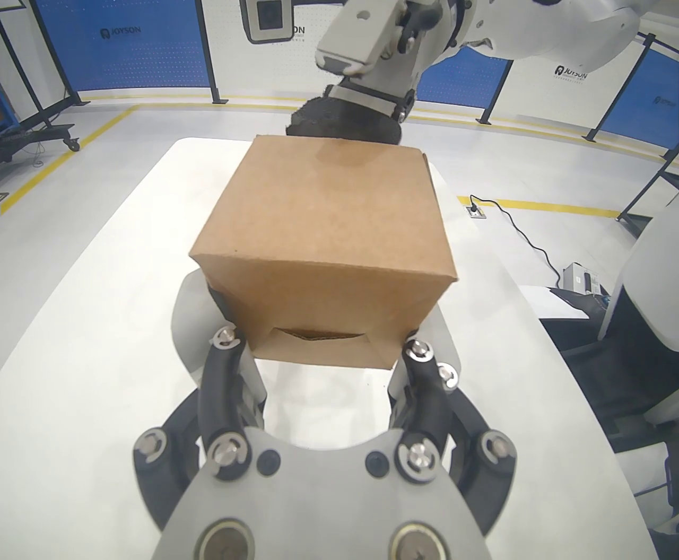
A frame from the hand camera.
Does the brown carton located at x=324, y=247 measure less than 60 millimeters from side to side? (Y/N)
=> N
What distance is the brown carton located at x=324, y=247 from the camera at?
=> 0.078 meters
